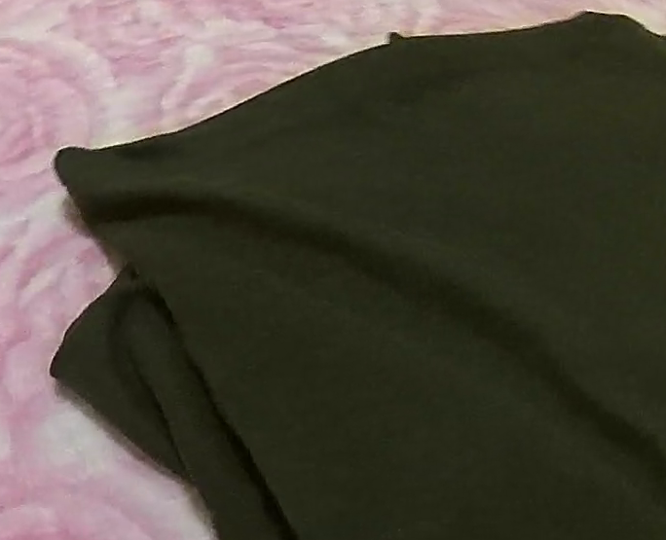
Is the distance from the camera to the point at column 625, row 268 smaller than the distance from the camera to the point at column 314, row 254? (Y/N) N
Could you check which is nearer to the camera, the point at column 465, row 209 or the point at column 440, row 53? point at column 465, row 209
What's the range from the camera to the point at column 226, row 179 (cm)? 29
